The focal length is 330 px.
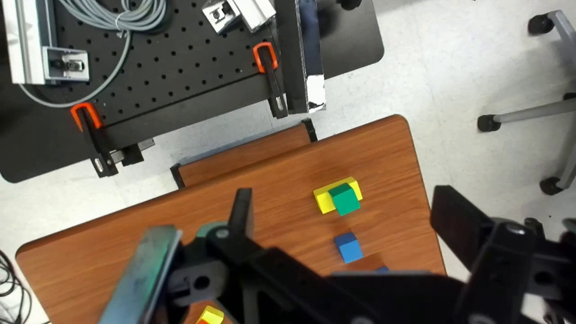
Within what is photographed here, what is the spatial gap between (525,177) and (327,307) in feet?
5.140

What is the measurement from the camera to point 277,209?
485 millimetres

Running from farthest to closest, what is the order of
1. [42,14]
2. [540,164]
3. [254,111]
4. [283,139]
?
1. [540,164]
2. [254,111]
3. [283,139]
4. [42,14]

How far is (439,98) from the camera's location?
1245mm

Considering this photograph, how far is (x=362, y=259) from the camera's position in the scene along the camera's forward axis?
51.4cm

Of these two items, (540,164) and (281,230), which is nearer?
(281,230)

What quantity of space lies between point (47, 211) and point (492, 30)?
5.853ft

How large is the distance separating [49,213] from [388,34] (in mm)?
1428

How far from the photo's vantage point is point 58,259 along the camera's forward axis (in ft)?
1.588

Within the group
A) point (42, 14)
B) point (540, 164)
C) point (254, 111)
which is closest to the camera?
point (42, 14)

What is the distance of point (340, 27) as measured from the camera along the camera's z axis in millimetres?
491

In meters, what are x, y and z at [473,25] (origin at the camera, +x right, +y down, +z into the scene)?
(0.667, -0.496, 1.194)

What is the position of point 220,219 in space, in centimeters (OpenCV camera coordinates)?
(-10.0, 8.3, 48.2)

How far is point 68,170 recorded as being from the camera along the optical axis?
122.1 cm

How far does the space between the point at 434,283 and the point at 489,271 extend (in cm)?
1.4

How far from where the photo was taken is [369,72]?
120.8 centimetres

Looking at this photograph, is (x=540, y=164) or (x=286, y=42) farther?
(x=540, y=164)

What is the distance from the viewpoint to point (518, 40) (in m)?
1.213

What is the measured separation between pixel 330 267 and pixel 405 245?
4.82 inches

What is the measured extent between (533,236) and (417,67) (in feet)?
4.029

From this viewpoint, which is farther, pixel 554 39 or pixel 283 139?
pixel 554 39

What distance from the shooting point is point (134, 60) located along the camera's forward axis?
0.471 metres

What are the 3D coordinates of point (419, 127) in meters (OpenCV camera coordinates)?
(0.500, -0.136, 1.262)
